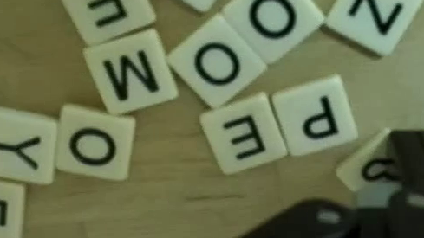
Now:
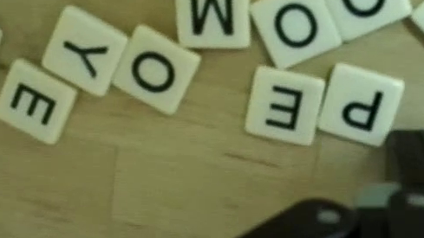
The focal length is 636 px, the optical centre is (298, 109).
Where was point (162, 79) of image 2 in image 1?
[104, 150]
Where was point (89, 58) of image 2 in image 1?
[25, 152]
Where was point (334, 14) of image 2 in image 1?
[251, 42]
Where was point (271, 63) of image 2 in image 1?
[206, 106]
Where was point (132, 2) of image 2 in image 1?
[48, 86]
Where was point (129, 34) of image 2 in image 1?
[57, 117]
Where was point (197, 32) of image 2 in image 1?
[122, 97]
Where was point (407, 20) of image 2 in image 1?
[323, 27]
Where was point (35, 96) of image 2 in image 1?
out of view
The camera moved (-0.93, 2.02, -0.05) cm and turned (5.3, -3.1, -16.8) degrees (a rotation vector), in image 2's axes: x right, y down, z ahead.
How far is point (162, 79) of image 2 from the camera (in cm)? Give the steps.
Match in image 1: (104, 150)
Lens distortion: small
With the camera's turn undone = (104, 150) rotated by (-5.3, 3.1, 16.8) degrees = (128, 155)
Disparity in y = 155 - 79 = 76 px
Pixels from centre = 155 - 109 = 46 px
Depth = (focal length * move down - pixels from centre * move ahead) / disparity = (636 * 2.02 - 46 * (-0.05)) / 76 = (1284.72 - (-2.3)) / 76 = 1287.02 / 76 = 16.9 cm
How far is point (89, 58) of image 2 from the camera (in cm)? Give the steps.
Match in image 1: (25, 152)
Lens distortion: small
With the camera's turn undone = (25, 152) rotated by (-5.3, 3.1, 16.8) degrees = (54, 134)
Disparity in y = 134 - 58 = 76 px
Pixels from centre = 134 - 109 = 25 px
Depth = (focal length * move down - pixels from centre * move ahead) / disparity = (636 * 2.02 - 25 * (-0.05)) / 76 = (1284.72 - (-1.25)) / 76 = 1285.97 / 76 = 16.9 cm
